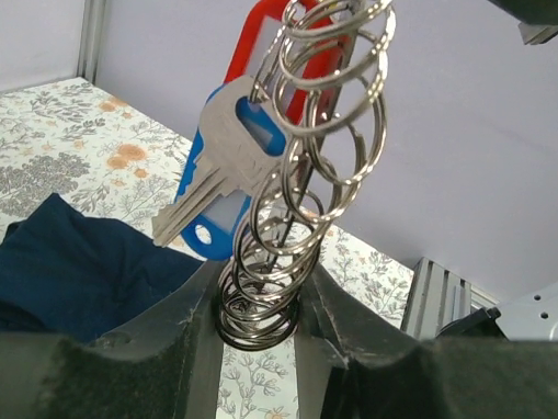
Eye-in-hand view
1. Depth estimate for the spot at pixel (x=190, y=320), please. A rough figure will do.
8 cm
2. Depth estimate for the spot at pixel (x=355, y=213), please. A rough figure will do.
75 cm
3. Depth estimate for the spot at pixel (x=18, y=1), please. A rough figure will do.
64 cm
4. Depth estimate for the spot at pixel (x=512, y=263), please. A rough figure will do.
69 cm
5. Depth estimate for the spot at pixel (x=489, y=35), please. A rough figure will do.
57 cm
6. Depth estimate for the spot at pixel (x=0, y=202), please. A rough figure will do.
49 cm
